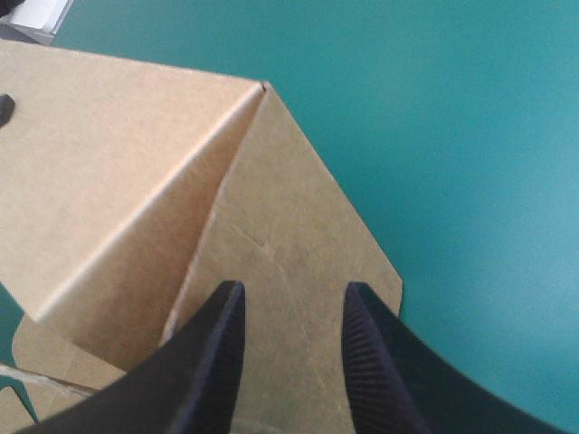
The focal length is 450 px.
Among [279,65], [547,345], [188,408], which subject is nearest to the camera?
[188,408]

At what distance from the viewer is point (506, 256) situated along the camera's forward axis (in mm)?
250

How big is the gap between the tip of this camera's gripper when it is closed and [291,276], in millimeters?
31

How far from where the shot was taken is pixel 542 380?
22.3 centimetres

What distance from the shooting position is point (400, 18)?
0.341 meters

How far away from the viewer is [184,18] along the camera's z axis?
0.505 meters

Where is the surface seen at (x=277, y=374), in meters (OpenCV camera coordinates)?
(-0.004, 0.059, 0.148)

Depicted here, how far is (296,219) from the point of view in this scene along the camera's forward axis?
152 millimetres

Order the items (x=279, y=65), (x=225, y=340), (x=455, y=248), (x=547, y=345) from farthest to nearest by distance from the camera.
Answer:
(x=279, y=65)
(x=455, y=248)
(x=547, y=345)
(x=225, y=340)

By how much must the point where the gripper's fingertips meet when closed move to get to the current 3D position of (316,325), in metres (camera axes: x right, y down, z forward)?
(0.009, 0.017, 0.048)

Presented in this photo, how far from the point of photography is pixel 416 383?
0.074m

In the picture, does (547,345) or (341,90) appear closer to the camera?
(547,345)

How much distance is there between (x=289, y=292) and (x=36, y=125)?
97mm

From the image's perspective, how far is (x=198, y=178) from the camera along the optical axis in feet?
0.372

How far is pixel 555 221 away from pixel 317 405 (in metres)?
0.163

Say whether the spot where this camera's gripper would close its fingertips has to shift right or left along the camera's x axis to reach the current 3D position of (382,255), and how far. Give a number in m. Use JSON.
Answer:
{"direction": "right", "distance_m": 0.048}

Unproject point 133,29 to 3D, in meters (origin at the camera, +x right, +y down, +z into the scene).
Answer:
(-0.193, -0.208, 0.561)

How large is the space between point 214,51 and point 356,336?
15.96 inches

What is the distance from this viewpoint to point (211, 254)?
116 mm

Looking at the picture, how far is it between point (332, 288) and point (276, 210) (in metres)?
0.057

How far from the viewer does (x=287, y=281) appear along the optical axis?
150mm

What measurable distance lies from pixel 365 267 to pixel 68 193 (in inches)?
5.52

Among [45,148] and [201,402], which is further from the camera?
[45,148]

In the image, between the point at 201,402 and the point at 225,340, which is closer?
the point at 201,402

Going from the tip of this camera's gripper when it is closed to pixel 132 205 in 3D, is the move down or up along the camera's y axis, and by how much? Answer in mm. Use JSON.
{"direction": "up", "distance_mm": 30}

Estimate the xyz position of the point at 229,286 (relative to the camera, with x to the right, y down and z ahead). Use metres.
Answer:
(-0.015, 0.023, 0.114)

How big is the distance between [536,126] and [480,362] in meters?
0.138
